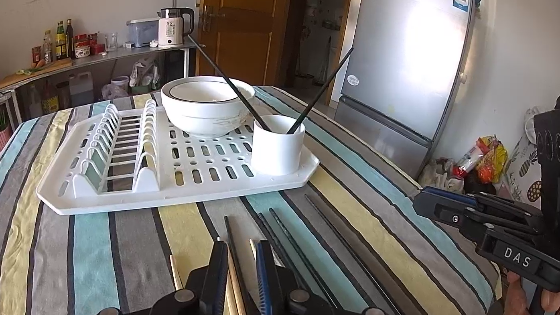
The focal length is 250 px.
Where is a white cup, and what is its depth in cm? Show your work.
Pixel: (274, 150)
Edge pixels: (252, 142), (301, 148)
Size in the image = sqrt((301 - 252)**2 + (148 - 142)**2) = 49 px
True size ~ 6.4 cm
Distance from the camera = focal length * true size / size in the image = 250 * 6.4 / 49 = 32.7 cm
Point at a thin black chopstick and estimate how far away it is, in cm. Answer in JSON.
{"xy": [257, 117], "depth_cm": 31.9}
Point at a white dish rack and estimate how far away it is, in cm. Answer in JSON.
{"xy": [127, 159], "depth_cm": 32.9}
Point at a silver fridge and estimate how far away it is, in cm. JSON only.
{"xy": [406, 61], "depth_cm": 73.4}
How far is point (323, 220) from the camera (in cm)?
28.3
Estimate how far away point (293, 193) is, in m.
0.315
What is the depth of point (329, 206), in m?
0.305
